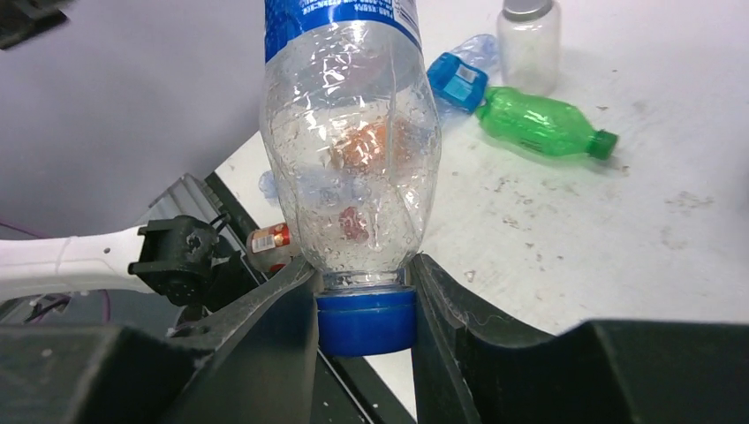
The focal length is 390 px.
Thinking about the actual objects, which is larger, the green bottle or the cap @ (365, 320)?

The green bottle.

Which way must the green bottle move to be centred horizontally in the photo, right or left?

Left.

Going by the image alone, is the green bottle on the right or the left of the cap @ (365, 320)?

Right.

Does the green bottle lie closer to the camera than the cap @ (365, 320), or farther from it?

Farther.

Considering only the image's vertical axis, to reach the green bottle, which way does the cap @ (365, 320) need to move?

Up.

